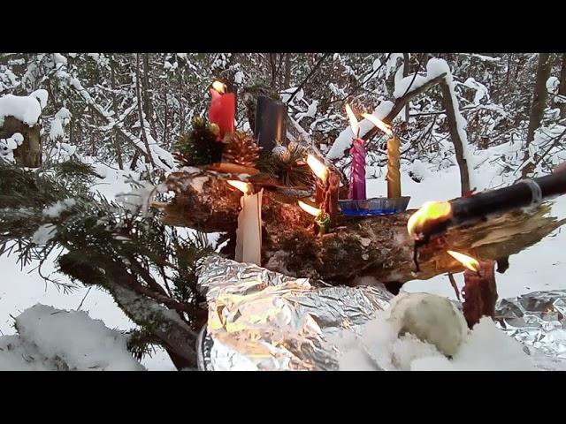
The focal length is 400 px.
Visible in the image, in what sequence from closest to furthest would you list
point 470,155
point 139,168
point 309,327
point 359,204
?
1. point 309,327
2. point 359,204
3. point 470,155
4. point 139,168

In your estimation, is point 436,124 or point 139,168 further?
point 436,124

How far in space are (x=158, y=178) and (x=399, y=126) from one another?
4.49 ft

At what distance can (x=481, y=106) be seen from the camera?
2.05 m

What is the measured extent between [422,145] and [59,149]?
1577 mm

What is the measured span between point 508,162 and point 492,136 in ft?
1.37

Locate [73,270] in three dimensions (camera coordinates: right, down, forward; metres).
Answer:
(-0.35, 0.10, 0.67)

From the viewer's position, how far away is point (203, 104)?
200cm

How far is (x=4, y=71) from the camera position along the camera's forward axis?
1.74 metres

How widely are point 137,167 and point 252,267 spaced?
111 centimetres

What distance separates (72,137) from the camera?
6.06 feet

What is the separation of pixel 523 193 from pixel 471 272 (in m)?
0.14

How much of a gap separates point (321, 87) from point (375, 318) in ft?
6.01

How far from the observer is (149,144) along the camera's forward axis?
1654 mm

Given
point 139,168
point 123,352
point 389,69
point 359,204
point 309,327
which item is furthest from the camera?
point 389,69

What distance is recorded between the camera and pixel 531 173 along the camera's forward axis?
1.44 metres

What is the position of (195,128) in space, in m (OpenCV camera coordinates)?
(-0.16, -0.16, 0.74)

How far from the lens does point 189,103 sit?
2.12 meters

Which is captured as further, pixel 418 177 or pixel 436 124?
pixel 436 124

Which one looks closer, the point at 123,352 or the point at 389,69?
the point at 123,352

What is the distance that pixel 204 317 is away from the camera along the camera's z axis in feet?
2.19

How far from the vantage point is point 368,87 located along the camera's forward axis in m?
2.19

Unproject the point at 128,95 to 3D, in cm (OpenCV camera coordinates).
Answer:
(-83, -62, 212)
